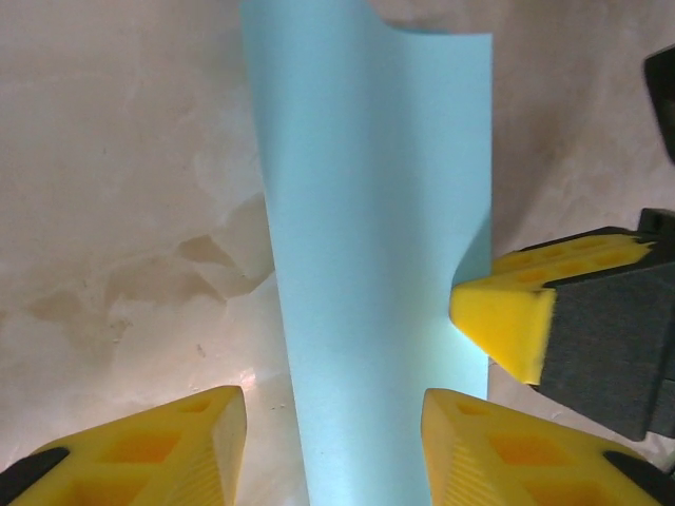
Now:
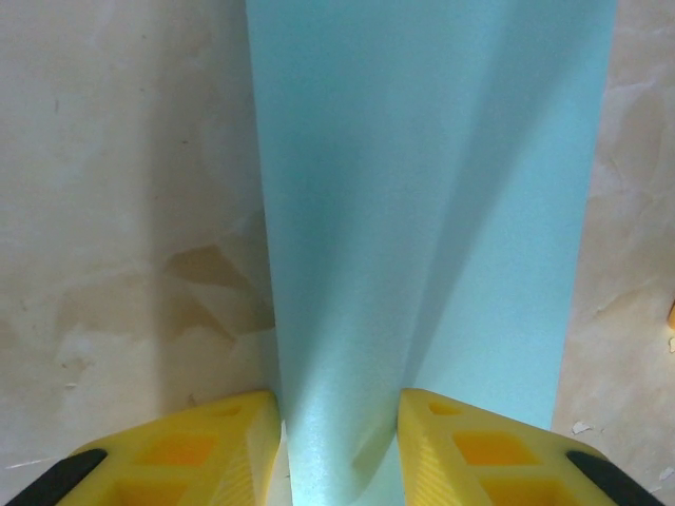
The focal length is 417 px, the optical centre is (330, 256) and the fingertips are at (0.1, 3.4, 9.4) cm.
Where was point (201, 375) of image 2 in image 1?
[205, 330]
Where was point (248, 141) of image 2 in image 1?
[223, 165]
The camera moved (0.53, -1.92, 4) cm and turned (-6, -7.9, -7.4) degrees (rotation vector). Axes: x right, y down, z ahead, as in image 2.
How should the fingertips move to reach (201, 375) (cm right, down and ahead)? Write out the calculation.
Same point in image 1: (205, 330)
Lens distortion: small
Without the rotation = (205, 330) rotated by (6, 7.9, 7.4) degrees = (261, 272)
Parallax in y = 272 - 375 = -103 px
Pixels from centre = 272 - 256 = 16 px
Depth = (focal length · move down - pixels from centre · move ahead) / parallax = (417 · (-1.92) - 16 · 4) / (-103) = (-800.64 - 64) / (-103) = -864.64 / (-103) = 8.4 cm
Right of the camera = (x - centre x) · depth / focal length = (201 - 330) · 8.4 / 417 = -2.6 cm
Down from the camera = (y - centre y) · depth / focal length = (375 - 256) · 8.4 / 417 = 2.4 cm
Offset = (right, down, depth) - fingertips = (-2.6, 2.4, 8.4) - (0.1, 3.4, 9.4) = (-2.7, -1.0, -1.0) cm
Between the fingers? maybe
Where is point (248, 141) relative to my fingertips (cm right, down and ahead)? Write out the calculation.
Same point in image 1: (223, 165)
Lens distortion: small
Without the rotation = (223, 165) rotated by (6, 7.9, 7.4) degrees = (296, 111)
Parallax in x = 296 - 248 = 48 px
Pixels from centre = 296 - 330 = -34 px
Depth = (focal length · move right - pixels from centre · move ahead) / parallax = (417 · 0.53 - (-34) · 4) / 48 = (221.01 - (-136)) / 48 = 357.01 / 48 = 7.4 cm
Right of the camera = (x - centre x) · depth / focal length = (248 - 330) · 7.4 / 417 = -1.5 cm
Down from the camera = (y - centre y) · depth / focal length = (141 - 256) · 7.4 / 417 = -2.0 cm
Offset = (right, down, depth) - fingertips = (-1.5, -2.0, 7.4) - (0.1, 3.4, 9.4) = (-1.6, -5.4, -2.0) cm
Between the fingers? no
